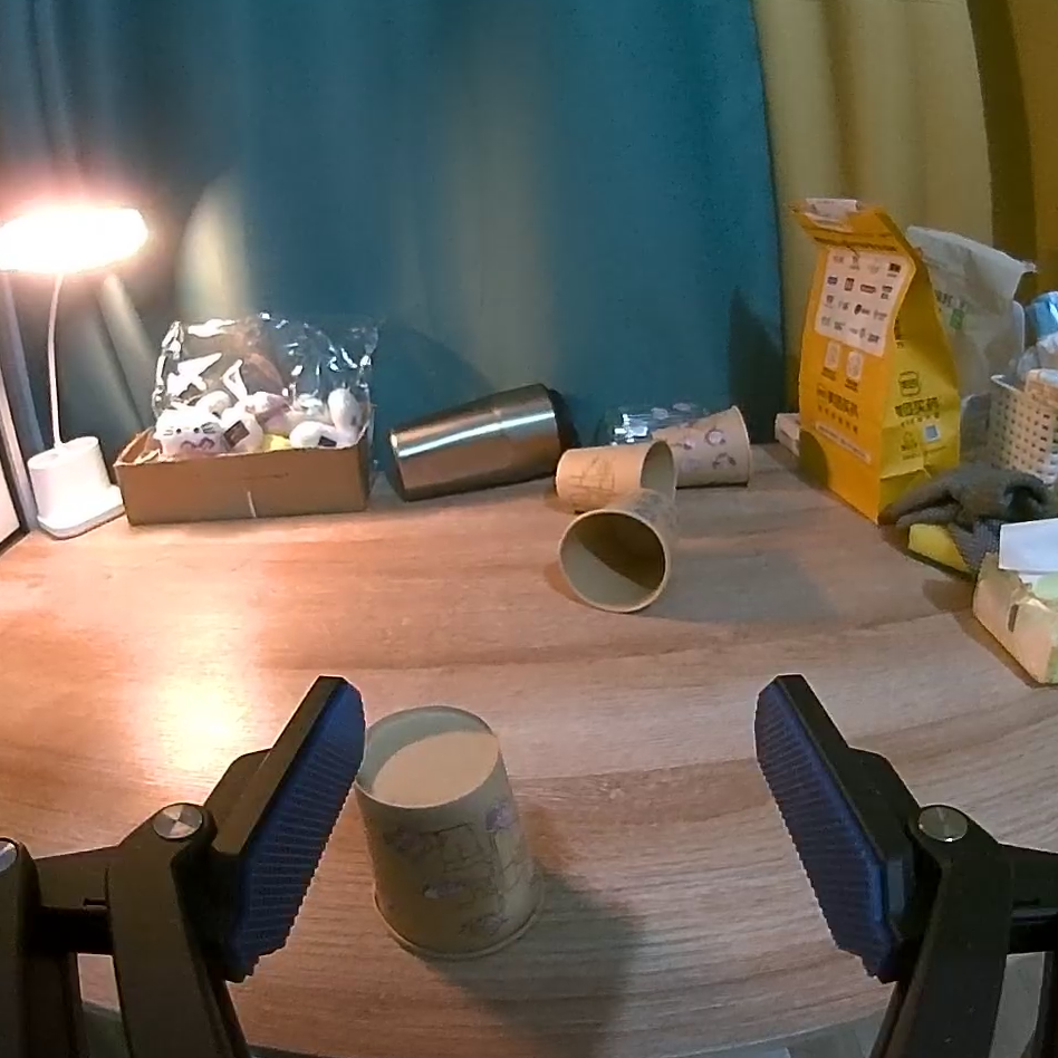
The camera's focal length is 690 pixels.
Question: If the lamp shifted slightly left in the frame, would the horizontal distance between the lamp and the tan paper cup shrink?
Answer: no

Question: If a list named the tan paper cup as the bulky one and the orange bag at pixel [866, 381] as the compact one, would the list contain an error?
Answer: yes

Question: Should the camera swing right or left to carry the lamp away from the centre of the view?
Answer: right

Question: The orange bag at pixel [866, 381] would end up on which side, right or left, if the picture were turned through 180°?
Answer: left

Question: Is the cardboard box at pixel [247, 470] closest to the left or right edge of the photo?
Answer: left

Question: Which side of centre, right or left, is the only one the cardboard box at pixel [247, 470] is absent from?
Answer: right

